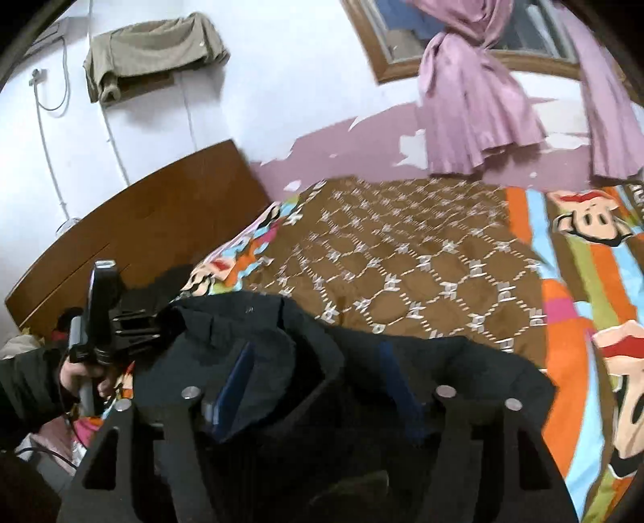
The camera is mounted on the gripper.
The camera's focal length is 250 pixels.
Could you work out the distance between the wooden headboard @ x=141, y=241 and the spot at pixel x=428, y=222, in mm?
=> 1082
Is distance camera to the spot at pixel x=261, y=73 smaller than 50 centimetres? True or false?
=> False.
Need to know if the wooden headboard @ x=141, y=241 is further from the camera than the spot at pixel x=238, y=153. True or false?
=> False.
